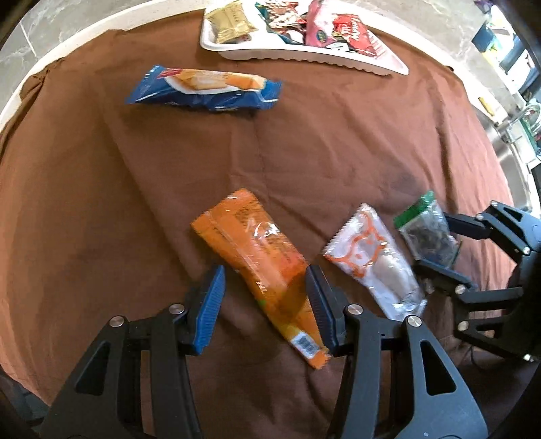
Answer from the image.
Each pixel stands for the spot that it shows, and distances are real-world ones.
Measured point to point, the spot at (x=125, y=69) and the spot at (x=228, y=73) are 165 millimetres apart.
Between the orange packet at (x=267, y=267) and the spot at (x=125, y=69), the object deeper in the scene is the spot at (x=125, y=69).
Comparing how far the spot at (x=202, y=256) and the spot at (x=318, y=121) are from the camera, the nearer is the spot at (x=202, y=256).
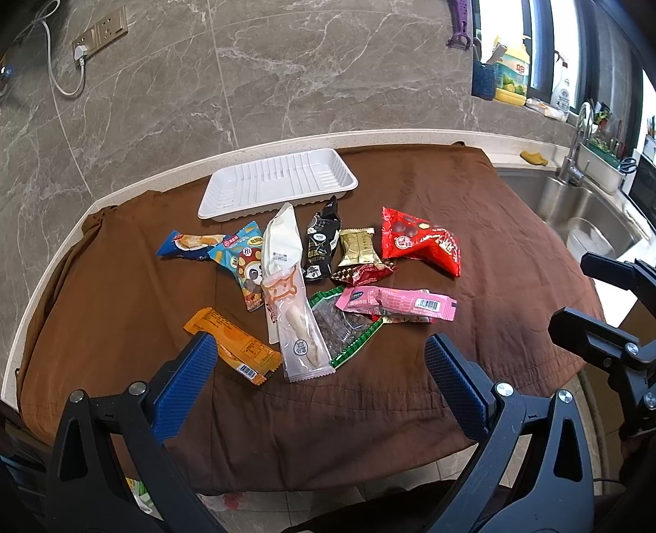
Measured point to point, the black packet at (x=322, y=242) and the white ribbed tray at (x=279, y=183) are 250 millimetres apart.
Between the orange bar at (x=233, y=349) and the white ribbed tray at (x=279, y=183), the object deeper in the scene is the white ribbed tray.
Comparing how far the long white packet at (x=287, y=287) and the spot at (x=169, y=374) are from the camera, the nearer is the spot at (x=169, y=374).
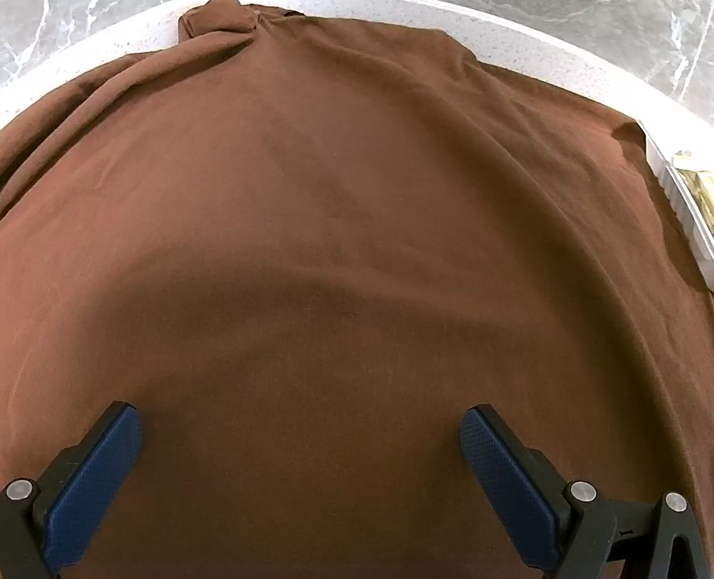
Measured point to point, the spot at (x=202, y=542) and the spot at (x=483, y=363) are 101 millimetres apart.
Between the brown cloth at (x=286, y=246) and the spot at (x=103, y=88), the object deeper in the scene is the spot at (x=103, y=88).
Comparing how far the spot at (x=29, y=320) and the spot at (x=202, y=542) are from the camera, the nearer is the spot at (x=202, y=542).
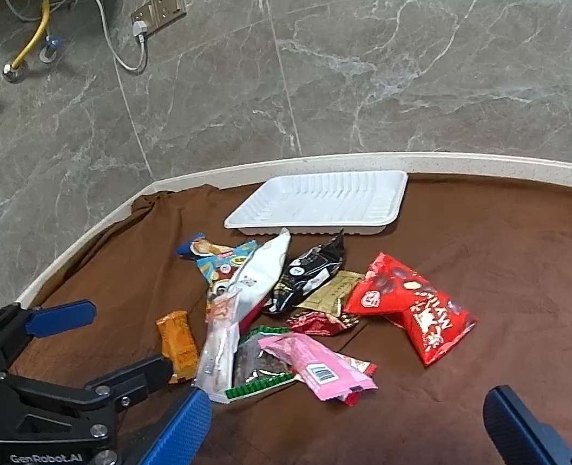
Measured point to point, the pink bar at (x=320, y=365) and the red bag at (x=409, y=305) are 96 millimetres apart.
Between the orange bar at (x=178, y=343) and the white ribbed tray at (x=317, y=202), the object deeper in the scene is the white ribbed tray.
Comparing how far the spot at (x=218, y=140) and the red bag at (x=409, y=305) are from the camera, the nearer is the red bag at (x=409, y=305).
